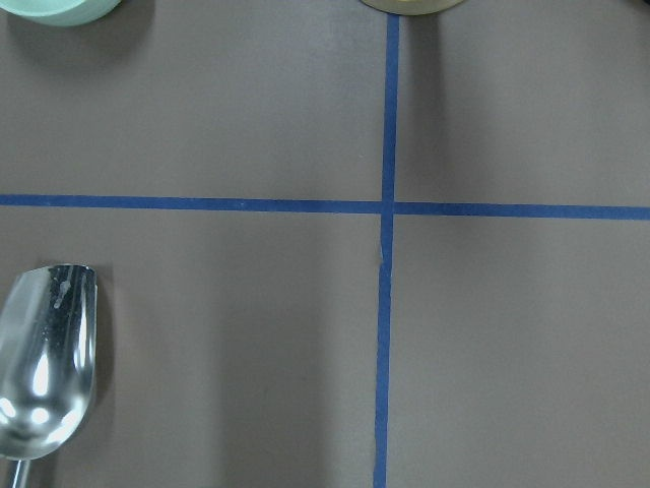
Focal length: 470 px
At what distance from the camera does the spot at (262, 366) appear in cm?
37.9
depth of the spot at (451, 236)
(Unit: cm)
37.0
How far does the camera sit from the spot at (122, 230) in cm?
39.5
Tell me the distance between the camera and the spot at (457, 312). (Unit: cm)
36.7
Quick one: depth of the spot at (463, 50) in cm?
37.6
